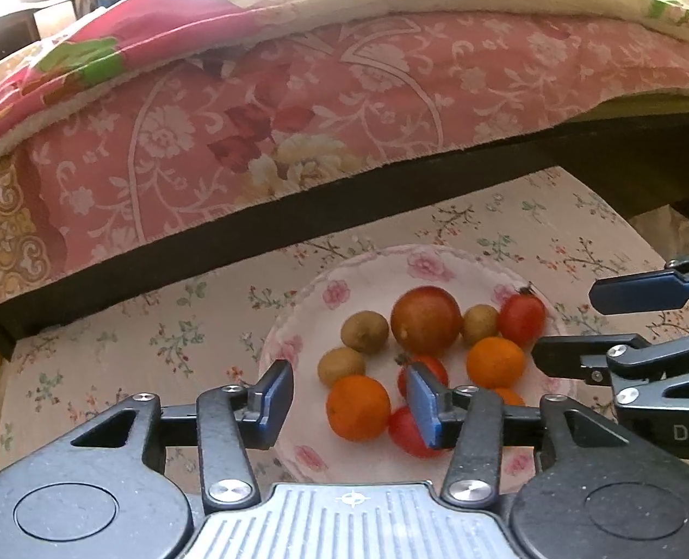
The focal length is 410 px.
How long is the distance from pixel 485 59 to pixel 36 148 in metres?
0.368

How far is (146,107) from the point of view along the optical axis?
24.9 cm

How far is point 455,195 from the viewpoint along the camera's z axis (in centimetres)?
35.0

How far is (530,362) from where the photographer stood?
22.3 cm

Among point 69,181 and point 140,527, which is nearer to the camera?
point 140,527

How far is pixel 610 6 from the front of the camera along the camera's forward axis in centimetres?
27.4

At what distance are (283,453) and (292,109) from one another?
0.226 m

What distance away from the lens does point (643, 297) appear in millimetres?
146

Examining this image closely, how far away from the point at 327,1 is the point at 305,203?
156 mm

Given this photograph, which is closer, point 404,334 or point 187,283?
point 404,334

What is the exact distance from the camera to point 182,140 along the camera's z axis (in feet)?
0.867

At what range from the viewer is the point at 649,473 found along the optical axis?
4.9cm

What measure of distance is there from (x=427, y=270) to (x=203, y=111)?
7.64 inches

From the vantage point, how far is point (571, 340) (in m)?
0.146

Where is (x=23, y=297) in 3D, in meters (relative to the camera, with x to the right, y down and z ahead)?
(-0.284, 0.016, 0.277)

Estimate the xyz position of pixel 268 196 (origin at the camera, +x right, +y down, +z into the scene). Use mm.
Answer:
(-57, -62, 298)

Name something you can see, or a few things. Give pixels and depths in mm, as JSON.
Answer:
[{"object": "plate", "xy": [354, 263], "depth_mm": 275}]

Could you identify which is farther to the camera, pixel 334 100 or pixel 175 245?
pixel 175 245
